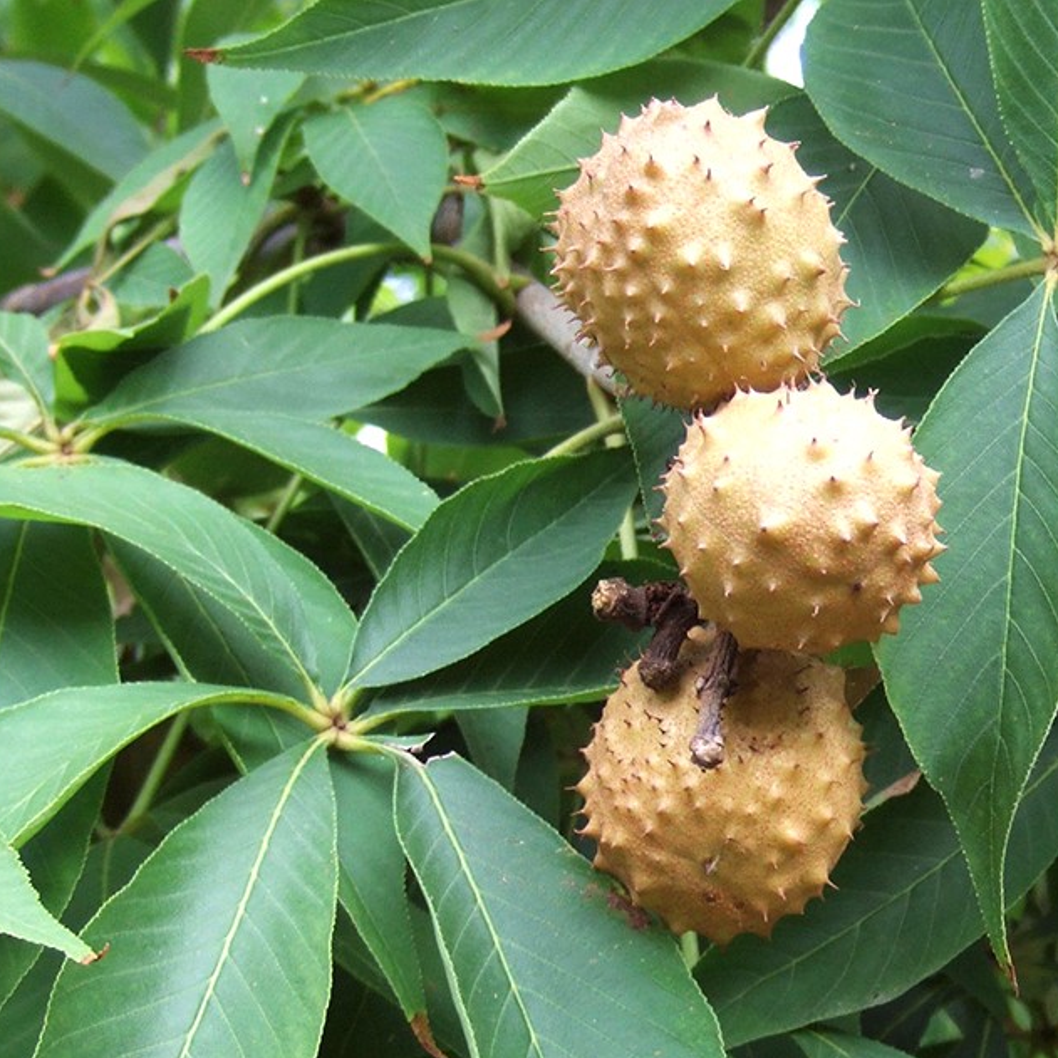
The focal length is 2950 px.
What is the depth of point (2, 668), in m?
0.47
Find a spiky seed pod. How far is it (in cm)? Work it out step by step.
Position in the image: (701, 254)
Endpoints: (621, 123), (778, 383)
Span in the image = sqrt((778 - 621)**2 + (383 - 123)**2) = 304 px
True span ~ 4.5 cm
Distance from the camera = focal length * true span / span in the image = 2950 * 4.5 / 304 = 43.7 cm
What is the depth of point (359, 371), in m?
0.52
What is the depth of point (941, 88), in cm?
48.9
